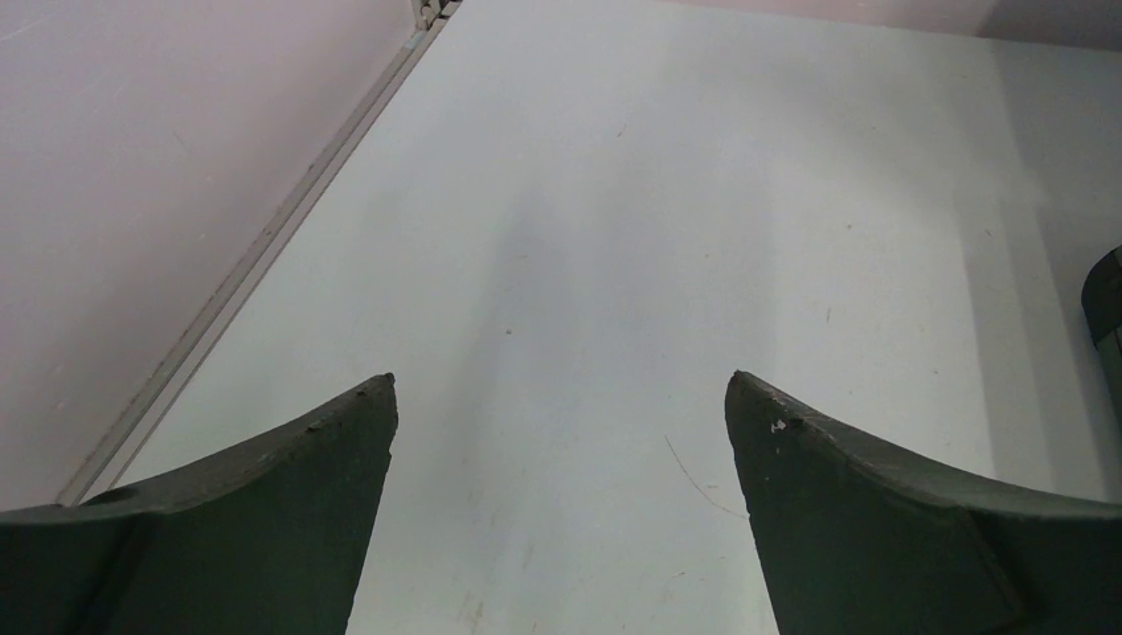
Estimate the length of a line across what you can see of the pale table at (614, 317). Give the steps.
Real span ~ 42.9 cm
Edges: (236, 317), (1081, 317)
Span in pixels = 1081 - 236 = 845 px
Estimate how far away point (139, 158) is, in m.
0.297
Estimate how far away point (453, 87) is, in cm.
40.3
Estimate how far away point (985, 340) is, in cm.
27.4
